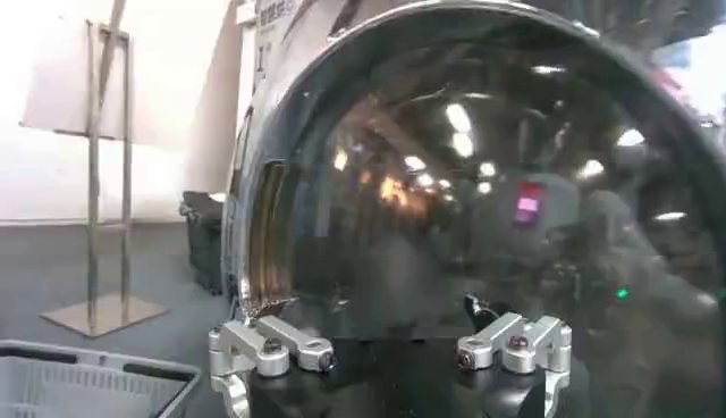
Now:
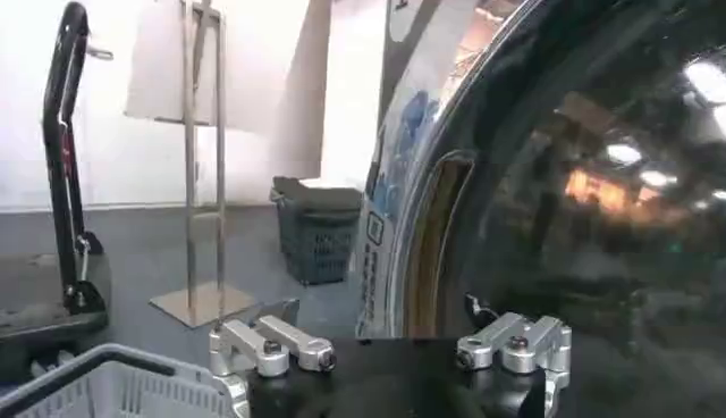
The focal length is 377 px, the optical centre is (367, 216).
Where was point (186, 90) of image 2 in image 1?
[91, 104]
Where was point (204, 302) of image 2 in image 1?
[106, 313]
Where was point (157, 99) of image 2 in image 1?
[58, 111]
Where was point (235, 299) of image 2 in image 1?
[139, 309]
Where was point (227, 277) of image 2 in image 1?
[132, 289]
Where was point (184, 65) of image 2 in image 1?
[90, 81]
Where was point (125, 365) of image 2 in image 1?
[24, 358]
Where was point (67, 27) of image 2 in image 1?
out of view
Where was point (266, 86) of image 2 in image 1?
[175, 105]
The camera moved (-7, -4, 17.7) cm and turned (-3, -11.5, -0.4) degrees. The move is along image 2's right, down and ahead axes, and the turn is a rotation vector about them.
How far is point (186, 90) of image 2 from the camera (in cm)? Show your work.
Same point in image 1: (91, 104)
Lens distortion: small
With the camera's turn undone = (91, 104) rotated by (3, 11.5, 0.4) degrees = (191, 95)
Parallax in x = 191 − 186 = 5 px, too small to triangulate
Depth ≈ 121.5 cm
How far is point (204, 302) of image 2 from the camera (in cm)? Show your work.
Same point in image 1: (106, 313)
Lens distortion: small
With the camera's turn undone = (106, 313) rotated by (3, 11.5, 0.4) degrees = (207, 282)
Parallax in y = 282 − 302 = -20 px
Pixels from centre = 282 − 216 = 66 px
Depth = (focal length × move down − pixels from centre × move ahead) / parallax = (377 × (-4) − 66 × 17.7) / (-20) = (-1508 − 1168.2) / (-20) = -2676.2 / (-20) = 133.8 cm
